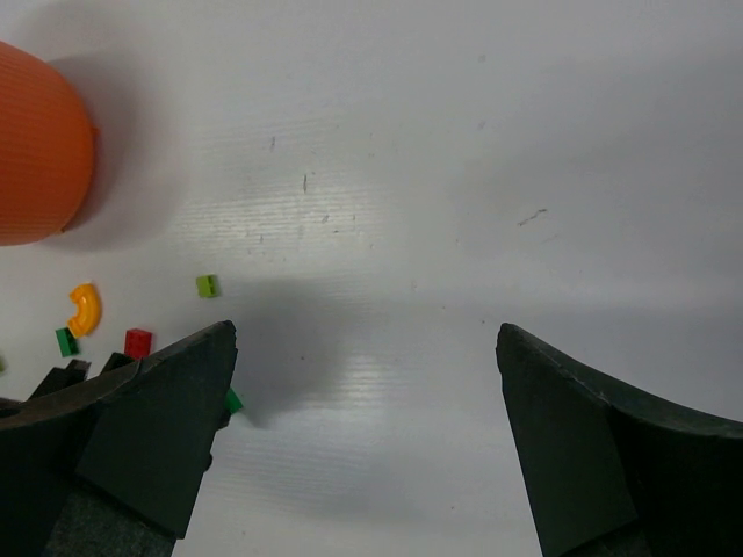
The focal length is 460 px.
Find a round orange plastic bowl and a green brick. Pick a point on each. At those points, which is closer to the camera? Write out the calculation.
Round orange plastic bowl: pixel (48, 153), depth ~ 29.9 cm
Green brick: pixel (236, 406), depth ~ 33.7 cm
Comparison: 29.9 < 33.7
Closer to the camera: round orange plastic bowl
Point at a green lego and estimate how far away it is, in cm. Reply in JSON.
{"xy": [67, 345], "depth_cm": 37.0}
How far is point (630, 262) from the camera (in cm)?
26.4
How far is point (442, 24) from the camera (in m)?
0.28
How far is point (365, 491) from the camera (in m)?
0.32
